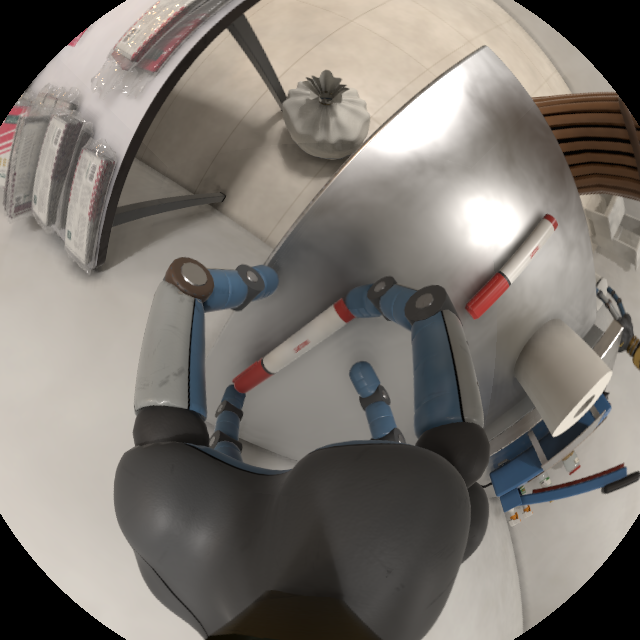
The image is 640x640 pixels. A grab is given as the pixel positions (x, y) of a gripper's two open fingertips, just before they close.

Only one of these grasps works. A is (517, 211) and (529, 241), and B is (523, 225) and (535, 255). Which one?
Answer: B

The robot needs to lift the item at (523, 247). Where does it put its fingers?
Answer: [[493, 252], [519, 278]]

